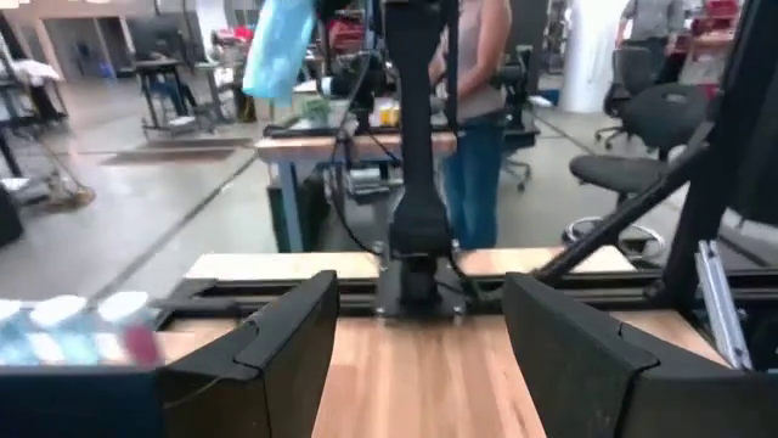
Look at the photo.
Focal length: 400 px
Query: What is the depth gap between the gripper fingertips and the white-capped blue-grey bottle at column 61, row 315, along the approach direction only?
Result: 13.3 cm
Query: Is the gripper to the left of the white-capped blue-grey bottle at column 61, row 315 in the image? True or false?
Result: false
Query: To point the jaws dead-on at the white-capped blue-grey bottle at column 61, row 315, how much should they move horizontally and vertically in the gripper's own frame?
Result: left: 23.9 cm / down: 9.7 cm
